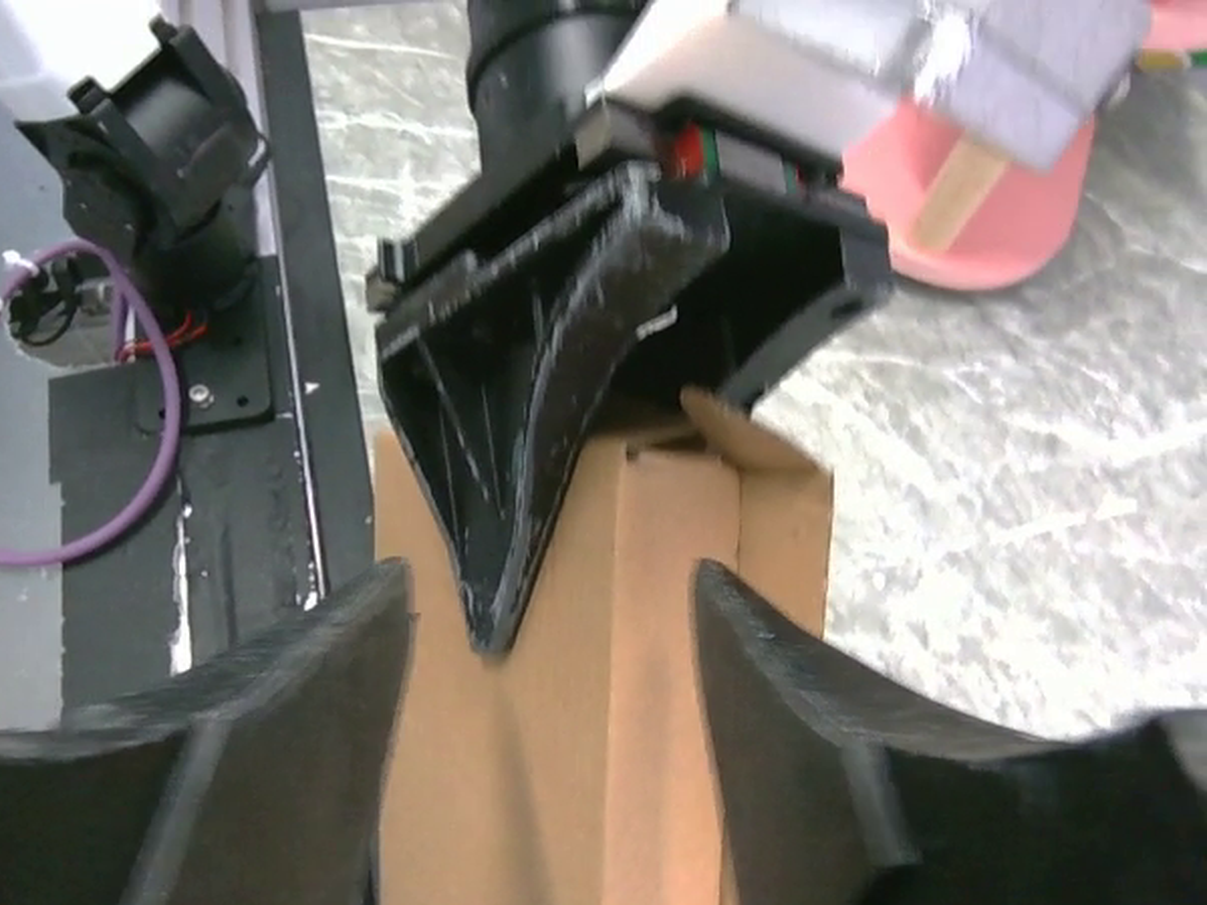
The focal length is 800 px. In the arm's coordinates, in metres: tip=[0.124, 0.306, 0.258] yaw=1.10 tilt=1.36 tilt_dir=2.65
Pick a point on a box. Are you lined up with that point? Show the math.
Box: at (555, 837)
Spot straight below the gripper: (542, 634)
Gap right in the image ≈ 0.004 m
Gap up in the image ≈ -0.042 m
Image right, in the arm's axes = (cos(yaw), sin(yaw)) = (cos(1.10), sin(1.10)) = (0.454, 0.891)
Image up, in the arm's axes = (-sin(yaw), cos(yaw)) = (-0.891, 0.454)
Move = gap right × image right + gap up × image up = 0.004 × (0.454, 0.891) + (-0.042) × (-0.891, 0.454) = (0.039, -0.016) m
Goal = tip + move = (0.124, 0.306) + (0.039, -0.016) = (0.163, 0.290) m
Length of the move = √(0.039² + (-0.016)²) = 0.042 m
Lined up (within 0.02 m)? 0.042 ≥ 0.02, so no
